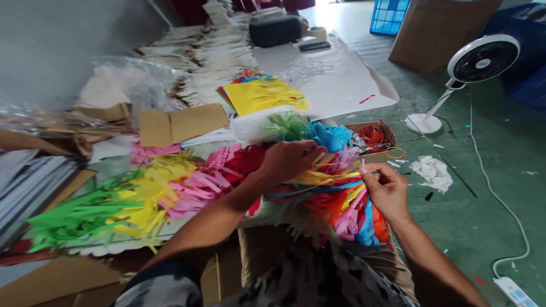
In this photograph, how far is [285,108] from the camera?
0.491 metres

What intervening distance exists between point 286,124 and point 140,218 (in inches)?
17.64

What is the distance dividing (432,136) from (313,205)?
1.593 metres

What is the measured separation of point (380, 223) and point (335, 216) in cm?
9.8

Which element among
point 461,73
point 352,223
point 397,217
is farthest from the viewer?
point 461,73

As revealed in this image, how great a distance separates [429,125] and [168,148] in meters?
1.856

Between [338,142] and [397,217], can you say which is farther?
[338,142]

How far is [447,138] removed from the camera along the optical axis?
1089 mm

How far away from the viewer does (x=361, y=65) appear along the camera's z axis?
62.4cm

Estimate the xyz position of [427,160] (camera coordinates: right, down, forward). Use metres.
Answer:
(0.357, 0.020, 0.304)

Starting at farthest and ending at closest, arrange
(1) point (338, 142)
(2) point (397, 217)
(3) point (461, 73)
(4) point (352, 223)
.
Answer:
(3) point (461, 73), (1) point (338, 142), (4) point (352, 223), (2) point (397, 217)

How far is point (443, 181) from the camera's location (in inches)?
10.48

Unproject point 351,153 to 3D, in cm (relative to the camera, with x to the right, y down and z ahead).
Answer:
(19.4, 0.1, 36.9)

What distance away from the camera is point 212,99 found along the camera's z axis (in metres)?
0.599

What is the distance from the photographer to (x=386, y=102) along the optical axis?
1.518 feet

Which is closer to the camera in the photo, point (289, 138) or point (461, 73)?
point (289, 138)

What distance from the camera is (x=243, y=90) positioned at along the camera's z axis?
51.9 cm

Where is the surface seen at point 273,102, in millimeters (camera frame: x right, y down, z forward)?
(5, -222, 544)

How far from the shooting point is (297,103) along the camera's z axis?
0.529m

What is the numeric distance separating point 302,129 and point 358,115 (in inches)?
54.66

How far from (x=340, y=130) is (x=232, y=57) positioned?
0.616 metres

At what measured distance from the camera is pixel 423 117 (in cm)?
126.8

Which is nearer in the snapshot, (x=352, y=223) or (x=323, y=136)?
(x=352, y=223)
